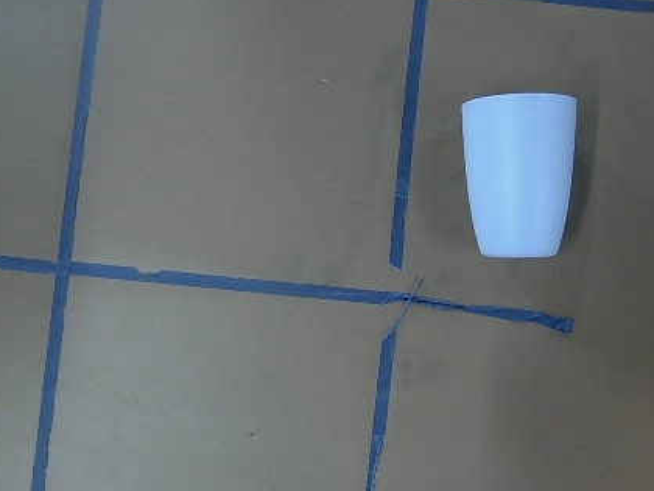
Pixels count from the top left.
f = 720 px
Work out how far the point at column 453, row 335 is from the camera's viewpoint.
20.9 inches
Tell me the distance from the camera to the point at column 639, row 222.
20.9 inches
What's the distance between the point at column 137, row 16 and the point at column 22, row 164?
5.5 inches
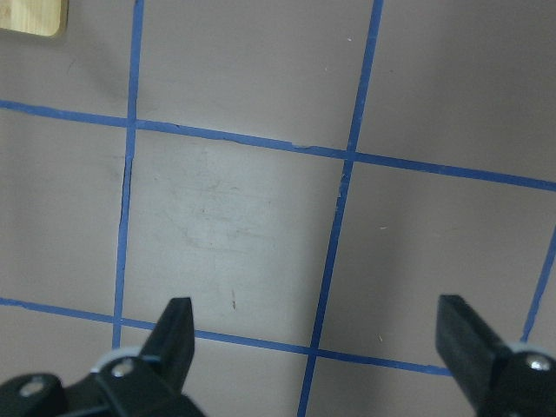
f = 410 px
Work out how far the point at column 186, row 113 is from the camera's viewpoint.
17.0 inches
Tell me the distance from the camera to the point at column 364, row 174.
17.2 inches
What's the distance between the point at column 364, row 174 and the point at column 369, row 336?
7.6 inches
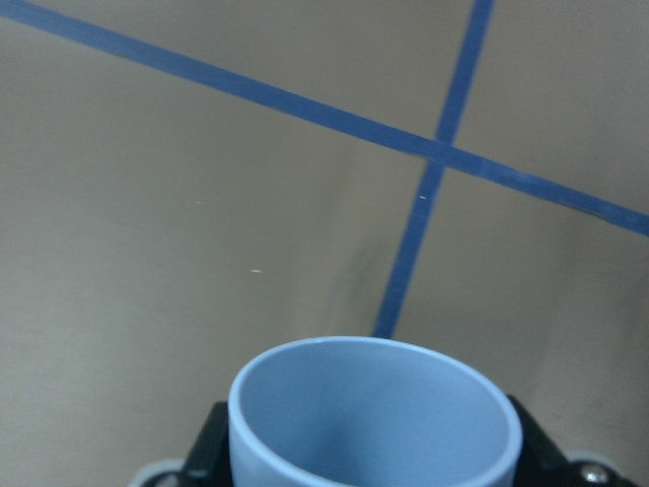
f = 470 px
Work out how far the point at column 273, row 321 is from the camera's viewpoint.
8.7 inches
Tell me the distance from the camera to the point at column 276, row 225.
8.7 inches
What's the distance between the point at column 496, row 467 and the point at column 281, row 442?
2.6 inches
